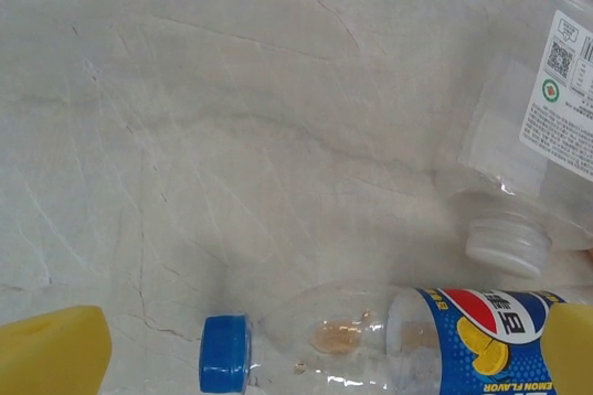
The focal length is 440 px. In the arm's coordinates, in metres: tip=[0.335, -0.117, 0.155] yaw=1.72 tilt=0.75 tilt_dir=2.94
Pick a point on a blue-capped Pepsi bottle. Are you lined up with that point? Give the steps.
Blue-capped Pepsi bottle: pixel (416, 345)
Going straight down, the gripper lands at: (244, 295)
Gap right in the picture ≈ 0.062 m
Gap up in the picture ≈ -0.018 m
Picture right, in the arm's axes = (cos(yaw), sin(yaw)) = (cos(1.72), sin(1.72)) = (-0.149, 0.989)
Picture up, in the arm's axes = (-sin(yaw), cos(yaw)) = (-0.989, -0.149)
Move = gap right × picture right + gap up × picture up = 0.062 × (-0.149, 0.989) + (-0.018) × (-0.989, -0.149) = (0.009, 0.064) m
New position = tip + move = (0.335, -0.117) + (0.009, 0.064) = (0.344, -0.053) m
Distance to move = √(0.009² + 0.064²) = 0.065 m
Lined up (within 0.02 m)? 0.065 ≥ 0.02, so no
